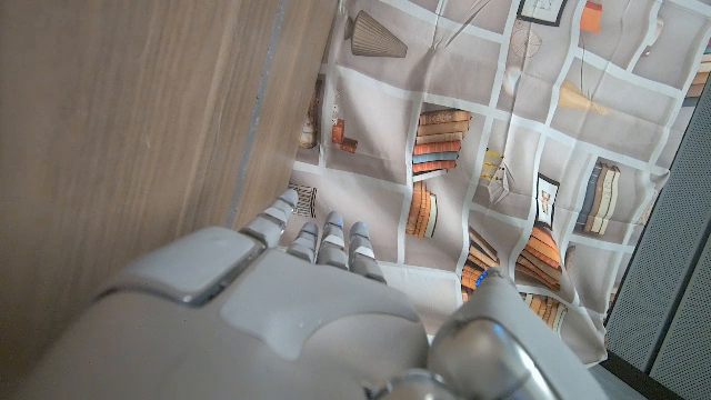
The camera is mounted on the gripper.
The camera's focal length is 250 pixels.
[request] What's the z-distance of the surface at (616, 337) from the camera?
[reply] That's 113.7 cm.
